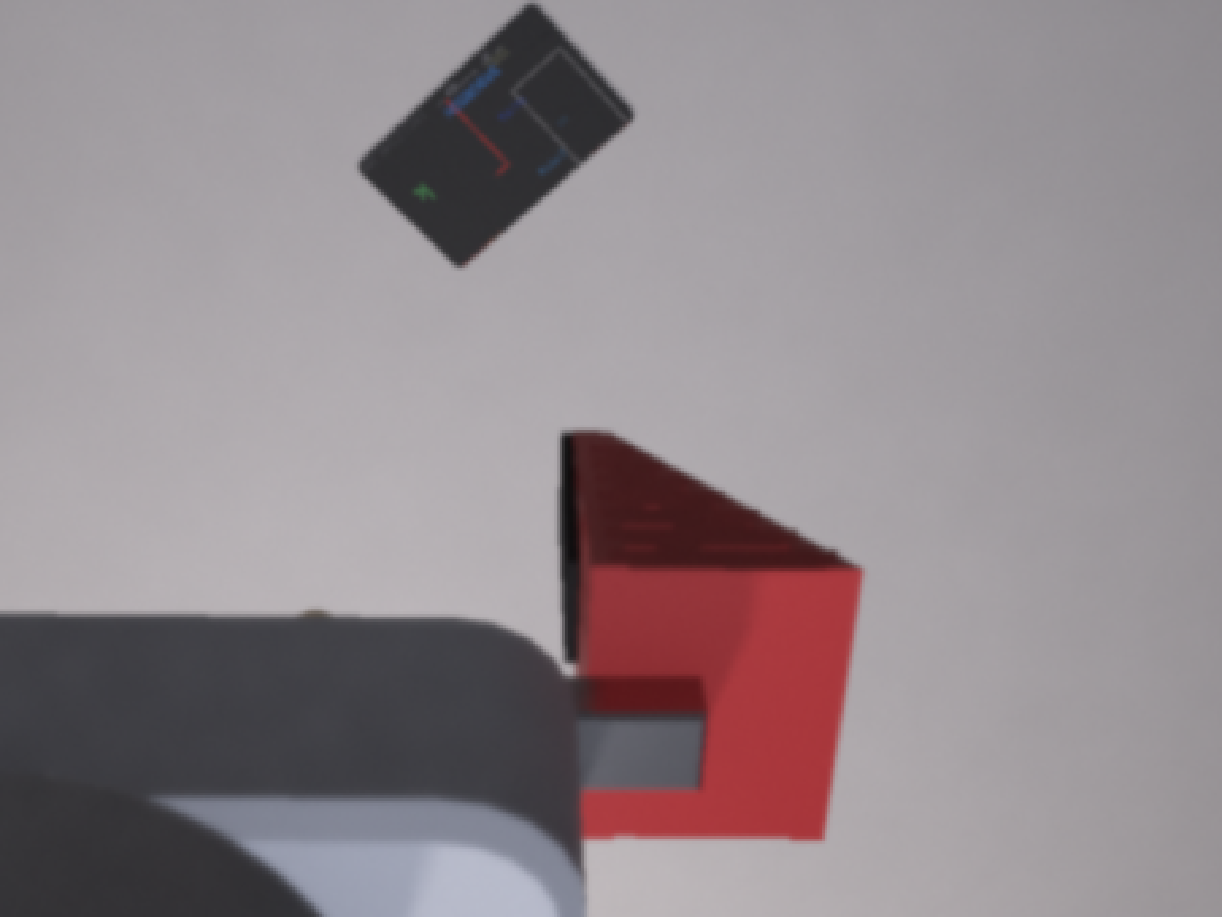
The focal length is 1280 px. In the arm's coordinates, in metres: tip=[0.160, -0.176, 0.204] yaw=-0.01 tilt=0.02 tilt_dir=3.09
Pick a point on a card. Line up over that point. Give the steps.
Card: at (496, 136)
Spot straight below the gripper: (440, 14)
Offset right in the picture ≈ 0.018 m
Offset up in the picture ≈ -0.042 m
Picture right, in the arm's axes = (cos(yaw), sin(yaw)) = (cos(-0.01), sin(-0.01)) = (1.000, -0.010)
Picture up, in the arm's axes = (-sin(yaw), cos(yaw)) = (0.010, 1.000)
Move = offset right × picture right + offset up × picture up = 0.018 × (1.000, -0.010) + (-0.042) × (0.010, 1.000) = (0.018, -0.042) m
Goal = tip + move = (0.160, -0.176) + (0.018, -0.042) = (0.178, -0.218) m
Distance to move = √(0.018² + (-0.042)²) = 0.046 m
Already lined up (within 0.02 m)? 0.046 ≥ 0.02, so no
